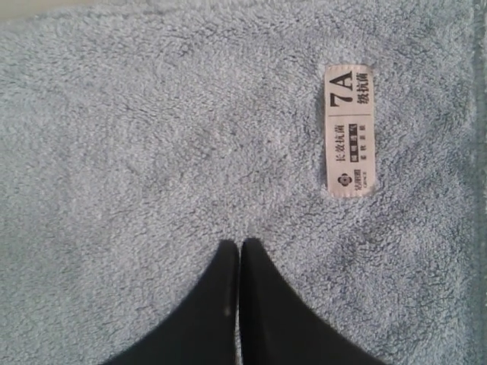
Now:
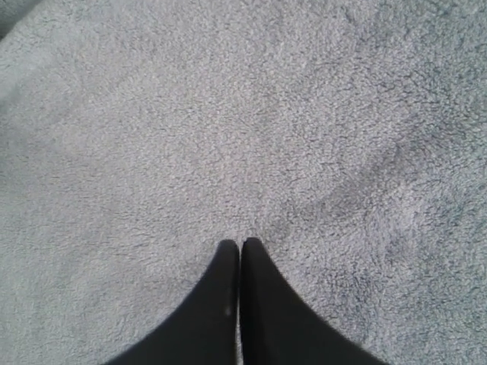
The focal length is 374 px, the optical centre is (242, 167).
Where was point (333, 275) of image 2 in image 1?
out of view
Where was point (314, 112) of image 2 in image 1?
[118, 260]
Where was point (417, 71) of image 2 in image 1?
[198, 208]
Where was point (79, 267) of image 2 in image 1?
out of view
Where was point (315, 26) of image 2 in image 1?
[101, 180]
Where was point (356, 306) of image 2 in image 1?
out of view
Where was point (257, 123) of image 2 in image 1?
[64, 282]
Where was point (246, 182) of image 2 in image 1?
[65, 346]
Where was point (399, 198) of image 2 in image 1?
hidden
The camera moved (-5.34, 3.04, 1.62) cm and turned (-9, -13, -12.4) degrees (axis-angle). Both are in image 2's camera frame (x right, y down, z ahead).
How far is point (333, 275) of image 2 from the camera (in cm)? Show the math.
Match in image 1: out of view, so can't triangulate
Estimated depth ≈ 16.9 cm
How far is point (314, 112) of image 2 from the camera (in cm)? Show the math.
Match in image 1: (118, 260)
Lens distortion: small
With the camera's turn undone = (118, 260) rotated by (9, 13, 12.4) degrees = (199, 179)
Shift in x = 199 − 314 = -115 px
Pixels from centre = 199 − 242 = -43 px
Depth = (focal length × move right − pixels from centre × move ahead) / shift = (374 × (-5.34) − (-43) × 1.62) / (-115) = (-1997.16 − (-69.66)) / (-115) = -1927.5 / (-115) = 16.8 cm
